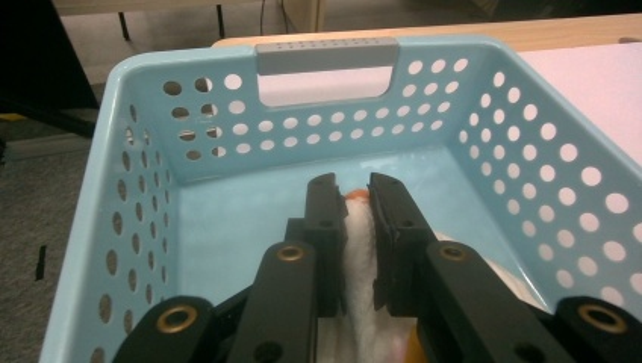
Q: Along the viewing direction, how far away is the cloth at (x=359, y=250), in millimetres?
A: 87 millimetres
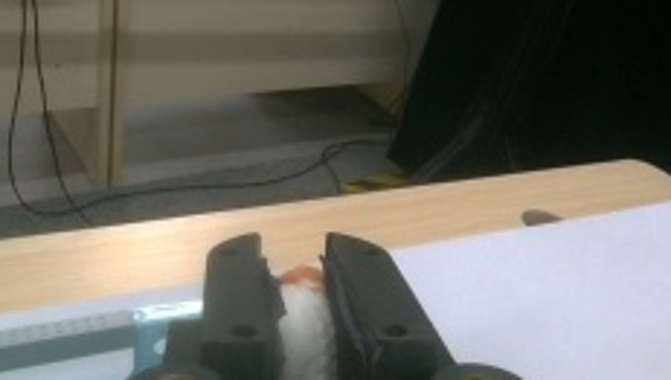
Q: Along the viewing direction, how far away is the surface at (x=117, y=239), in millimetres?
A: 448 millimetres
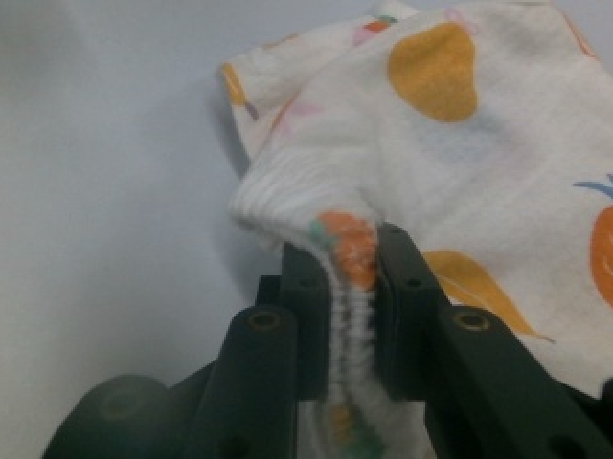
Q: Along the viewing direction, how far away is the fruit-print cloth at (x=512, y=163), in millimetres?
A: 104 millimetres
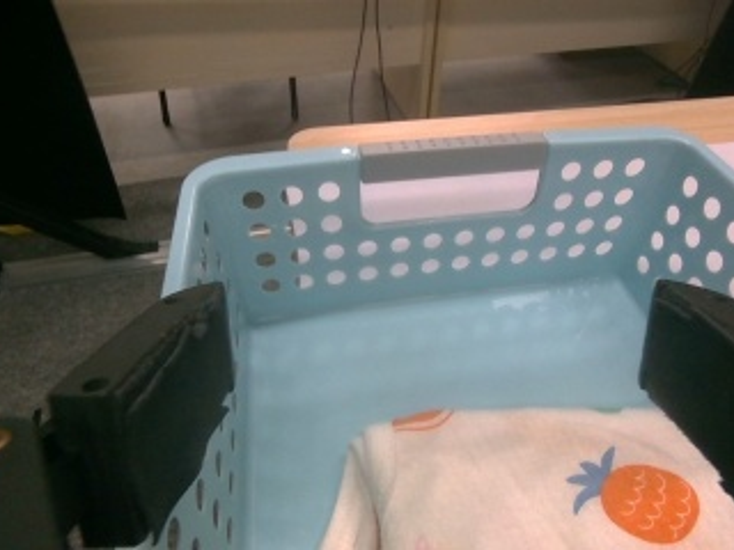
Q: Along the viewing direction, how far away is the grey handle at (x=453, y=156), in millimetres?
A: 201 millimetres
